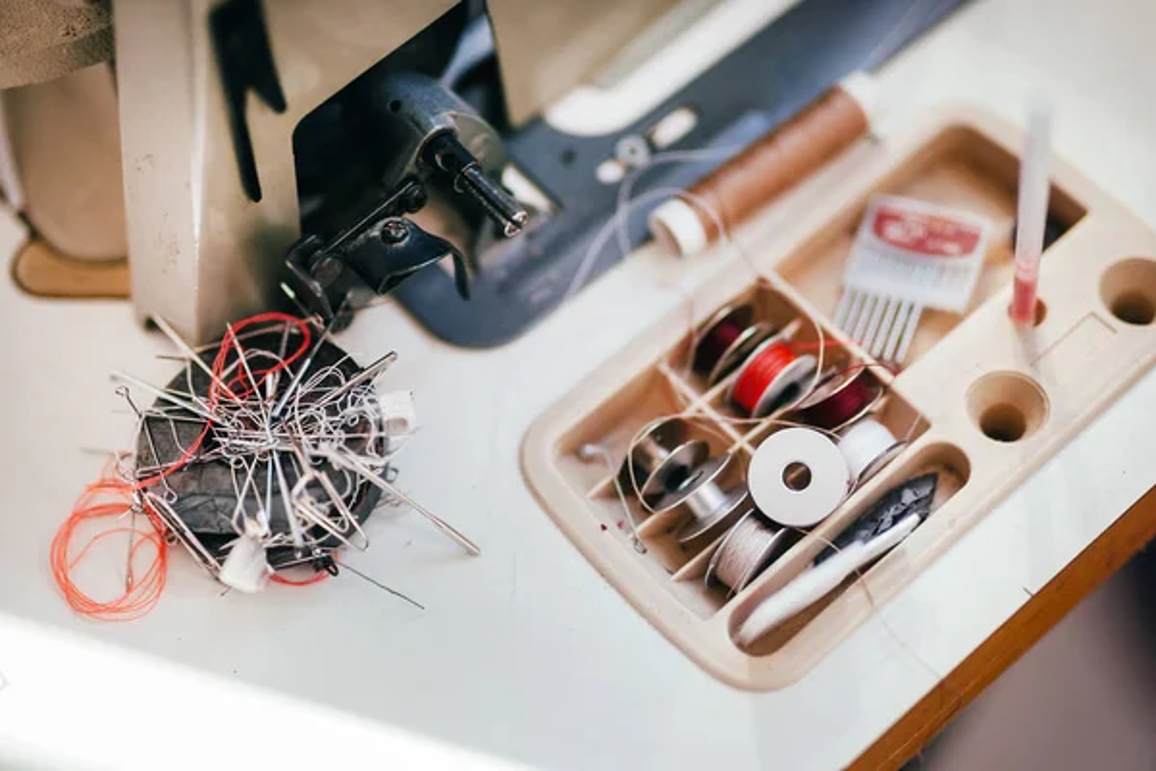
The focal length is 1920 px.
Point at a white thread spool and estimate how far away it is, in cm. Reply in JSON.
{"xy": [798, 477], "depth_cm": 41.7}
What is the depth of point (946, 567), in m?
0.409
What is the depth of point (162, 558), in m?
0.420
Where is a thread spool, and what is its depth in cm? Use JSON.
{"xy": [767, 166], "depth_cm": 45.1}
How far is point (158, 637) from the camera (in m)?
0.413
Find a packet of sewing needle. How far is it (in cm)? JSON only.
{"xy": [918, 253], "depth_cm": 44.8}
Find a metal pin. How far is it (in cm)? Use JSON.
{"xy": [401, 496], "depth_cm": 41.2}
